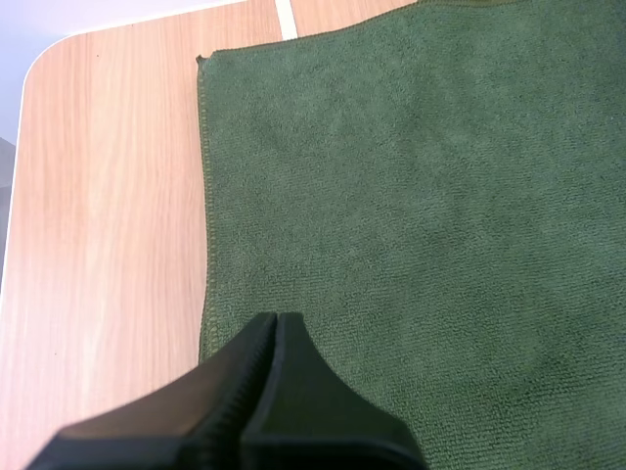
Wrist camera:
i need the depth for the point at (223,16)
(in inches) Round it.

Roughly 12 in from the viewpoint.

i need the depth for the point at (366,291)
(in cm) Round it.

The depth is 23 cm.

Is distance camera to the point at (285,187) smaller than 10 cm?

No

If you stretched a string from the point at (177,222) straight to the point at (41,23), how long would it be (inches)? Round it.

~8 in

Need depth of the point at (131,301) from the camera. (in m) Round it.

Roughly 0.24 m from the viewpoint.

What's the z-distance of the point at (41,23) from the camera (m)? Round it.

Around 0.30 m.

